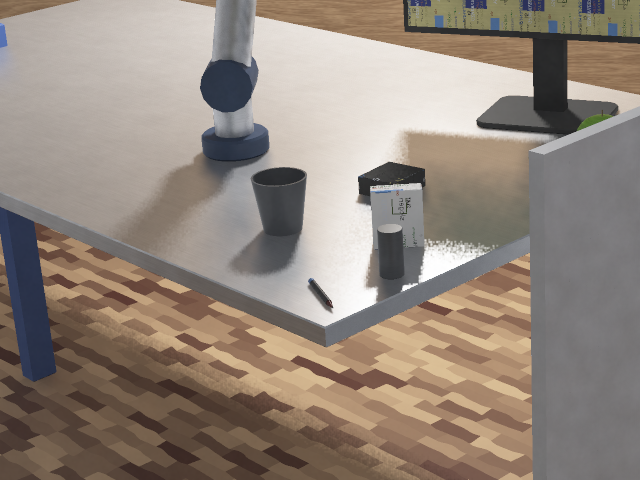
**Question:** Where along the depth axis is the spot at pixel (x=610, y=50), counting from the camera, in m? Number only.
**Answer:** 4.58

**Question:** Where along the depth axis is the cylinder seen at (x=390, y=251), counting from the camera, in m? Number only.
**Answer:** 1.96

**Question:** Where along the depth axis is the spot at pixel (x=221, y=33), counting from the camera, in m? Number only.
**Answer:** 2.41

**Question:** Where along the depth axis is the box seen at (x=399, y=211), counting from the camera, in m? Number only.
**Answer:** 2.05

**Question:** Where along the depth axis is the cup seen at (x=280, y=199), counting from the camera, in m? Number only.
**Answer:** 2.11

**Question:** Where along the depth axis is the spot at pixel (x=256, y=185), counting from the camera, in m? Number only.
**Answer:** 2.12

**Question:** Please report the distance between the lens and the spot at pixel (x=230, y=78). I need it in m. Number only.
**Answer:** 2.42

